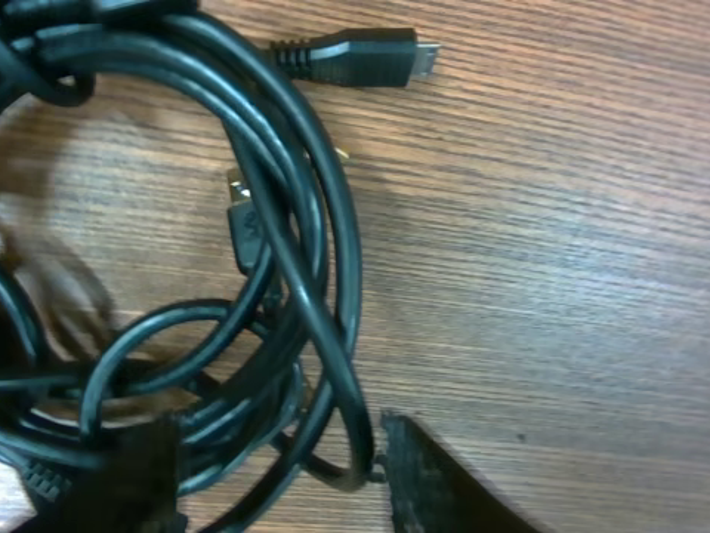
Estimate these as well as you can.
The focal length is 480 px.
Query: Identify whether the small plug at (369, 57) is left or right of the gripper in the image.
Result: Right, I think.
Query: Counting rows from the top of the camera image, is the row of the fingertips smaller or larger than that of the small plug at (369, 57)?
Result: The row number is larger for the fingertips.
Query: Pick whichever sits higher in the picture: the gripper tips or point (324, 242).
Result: In the picture, point (324, 242) appears higher than the gripper tips.
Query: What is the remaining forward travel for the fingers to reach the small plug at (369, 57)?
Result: Approximately 0.07 m.
